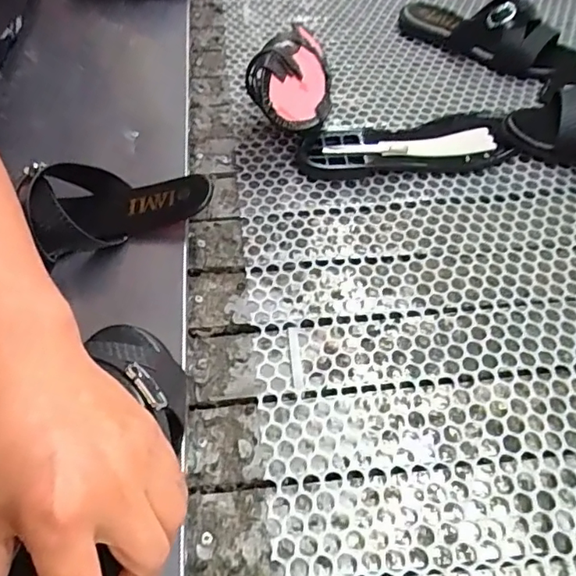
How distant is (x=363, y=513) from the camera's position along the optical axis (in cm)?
35.8

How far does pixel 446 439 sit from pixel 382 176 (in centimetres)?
28.3

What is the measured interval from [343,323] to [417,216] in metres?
0.148

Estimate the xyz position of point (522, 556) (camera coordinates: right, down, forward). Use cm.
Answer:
(14.9, 17.0, 33.9)

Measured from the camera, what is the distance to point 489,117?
0.611m

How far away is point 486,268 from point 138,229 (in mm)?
319

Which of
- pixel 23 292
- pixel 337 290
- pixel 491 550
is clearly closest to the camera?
pixel 23 292

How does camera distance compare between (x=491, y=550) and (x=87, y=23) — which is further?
(x=87, y=23)

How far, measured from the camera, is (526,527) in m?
0.347

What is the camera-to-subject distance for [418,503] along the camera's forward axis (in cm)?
36.2

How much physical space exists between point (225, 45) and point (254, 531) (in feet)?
2.071

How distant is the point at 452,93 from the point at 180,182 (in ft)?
1.195

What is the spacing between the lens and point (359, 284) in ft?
1.570

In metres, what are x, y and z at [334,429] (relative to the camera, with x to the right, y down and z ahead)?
(0.034, 0.105, 0.395)

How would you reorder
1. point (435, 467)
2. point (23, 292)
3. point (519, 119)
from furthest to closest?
point (519, 119) > point (435, 467) > point (23, 292)

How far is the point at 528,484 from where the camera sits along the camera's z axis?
363mm

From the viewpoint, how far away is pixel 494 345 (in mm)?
427

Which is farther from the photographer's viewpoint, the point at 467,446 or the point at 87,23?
the point at 87,23

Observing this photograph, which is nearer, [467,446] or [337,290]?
[467,446]

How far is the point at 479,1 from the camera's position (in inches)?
31.24

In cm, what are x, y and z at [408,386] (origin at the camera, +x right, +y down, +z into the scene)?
(9.4, 7.7, 41.6)

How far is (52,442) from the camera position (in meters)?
0.226

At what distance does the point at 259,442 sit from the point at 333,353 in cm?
9.2
